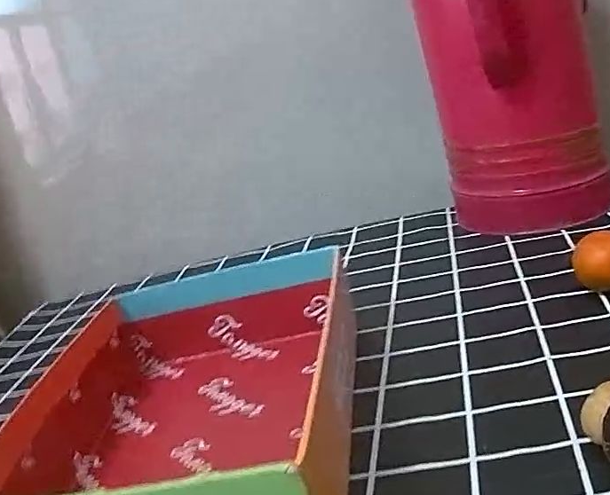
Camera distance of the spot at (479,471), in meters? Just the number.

0.27

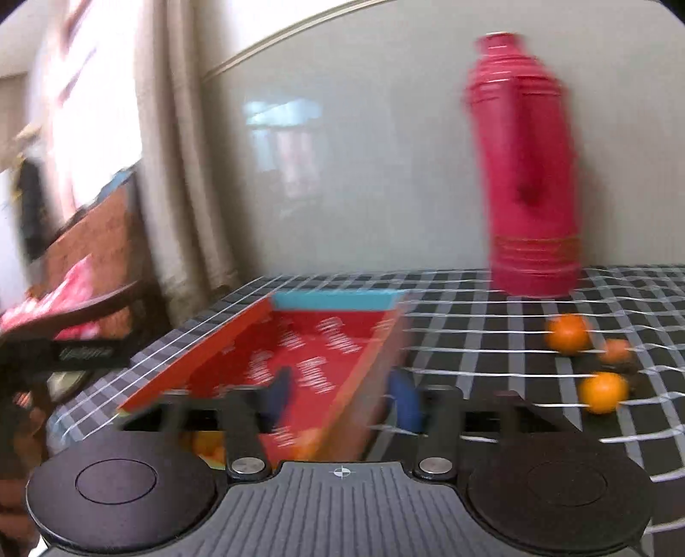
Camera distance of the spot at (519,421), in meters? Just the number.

0.07

